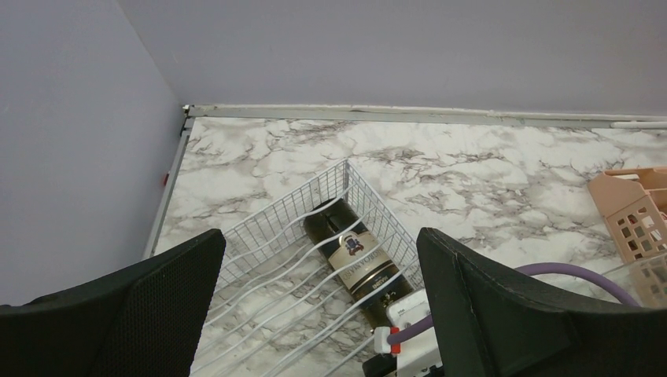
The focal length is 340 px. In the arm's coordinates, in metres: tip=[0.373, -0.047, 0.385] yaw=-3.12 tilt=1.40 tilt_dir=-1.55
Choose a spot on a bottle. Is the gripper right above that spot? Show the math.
Bottle: at (366, 274)
Where the gripper would land: (329, 341)
Offset right in the picture ≈ 0.047 m
Offset up in the picture ≈ 0.068 m
Picture right, in the arm's axes = (cos(yaw), sin(yaw)) = (cos(-3.12), sin(-3.12)) = (-1.000, -0.022)
Picture up, in the arm's axes = (-sin(yaw), cos(yaw)) = (0.022, -1.000)
Move = offset right × picture right + offset up × picture up = 0.047 × (-1.000, -0.022) + 0.068 × (0.022, -1.000) = (-0.046, -0.069) m
Target = tip + move = (0.373, -0.047) + (-0.046, -0.069) = (0.327, -0.116) m
Length of the move = √((-0.046)² + (-0.069)²) = 0.083 m
Lined up (within 0.02 m)? 0.083 ≥ 0.02, so no
